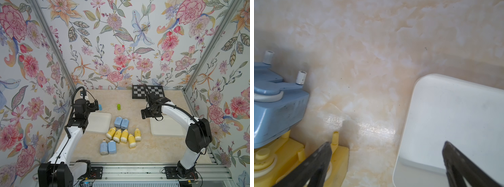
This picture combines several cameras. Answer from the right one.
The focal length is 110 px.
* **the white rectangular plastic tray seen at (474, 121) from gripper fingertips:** 0.18m
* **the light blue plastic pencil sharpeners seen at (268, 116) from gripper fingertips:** 0.16m
